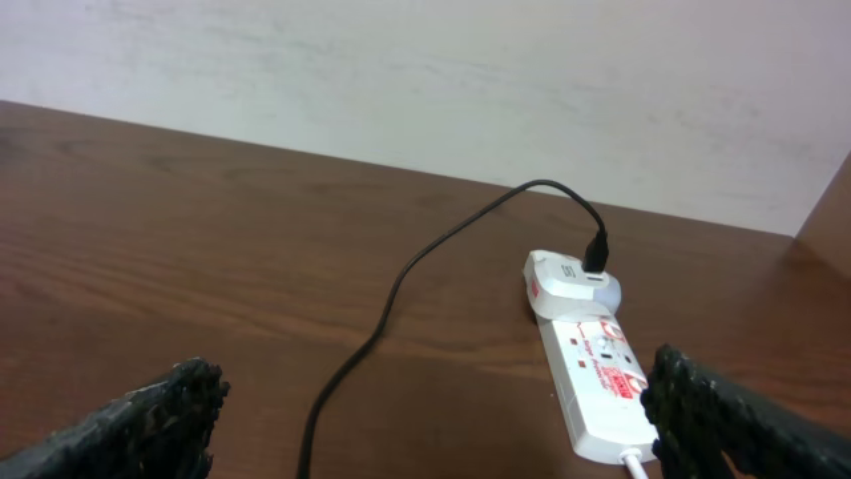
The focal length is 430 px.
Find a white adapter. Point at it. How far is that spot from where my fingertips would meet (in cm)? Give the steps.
Where the fingertips would meet: at (420, 396), depth: about 9.5 cm
White adapter: at (575, 297), depth: about 33.6 cm
Forward = object depth - fingertip depth = 33.6 - 9.5 = 24.1 cm
Right of the fingertips: about 12.0 cm
Down from the fingertips: about 1.2 cm
Distance = sqrt(forward^2 + right^2 + down^2) = sqrt(24.1^2 + 12.0^2 + 1.2^2) = 26.9 cm
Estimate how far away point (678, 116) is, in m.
0.565
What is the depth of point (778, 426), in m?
0.064
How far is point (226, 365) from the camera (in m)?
0.287
